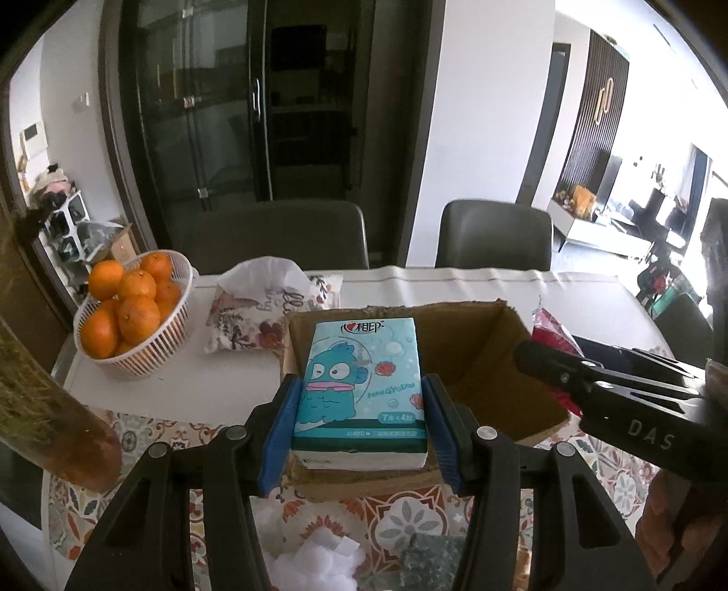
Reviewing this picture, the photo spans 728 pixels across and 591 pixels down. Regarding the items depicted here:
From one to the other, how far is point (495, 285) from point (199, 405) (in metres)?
0.573

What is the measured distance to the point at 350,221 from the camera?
1.632ft

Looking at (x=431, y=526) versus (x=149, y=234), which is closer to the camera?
(x=431, y=526)

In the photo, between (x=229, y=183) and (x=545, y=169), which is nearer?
(x=229, y=183)

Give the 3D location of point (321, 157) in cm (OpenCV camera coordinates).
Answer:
(-21.7, -83.4, 136.2)

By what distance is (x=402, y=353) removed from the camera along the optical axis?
121mm

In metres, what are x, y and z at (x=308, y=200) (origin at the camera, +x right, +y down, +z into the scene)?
(-0.098, -0.204, 0.492)

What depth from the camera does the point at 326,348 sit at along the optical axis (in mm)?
128

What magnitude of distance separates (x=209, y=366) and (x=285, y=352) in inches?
8.79

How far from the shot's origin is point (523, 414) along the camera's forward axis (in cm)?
24.4

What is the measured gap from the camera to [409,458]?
0.315ft

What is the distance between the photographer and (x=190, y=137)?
0.983m

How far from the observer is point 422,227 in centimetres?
142.4

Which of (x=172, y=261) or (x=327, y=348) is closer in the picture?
(x=327, y=348)

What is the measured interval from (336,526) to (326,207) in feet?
1.615

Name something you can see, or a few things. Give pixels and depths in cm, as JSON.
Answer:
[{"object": "tissue pack", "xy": [360, 391], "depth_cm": 10.8}, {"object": "box", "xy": [492, 364], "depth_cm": 30.8}]

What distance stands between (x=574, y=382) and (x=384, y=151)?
149.6 cm

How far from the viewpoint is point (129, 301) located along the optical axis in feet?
0.937
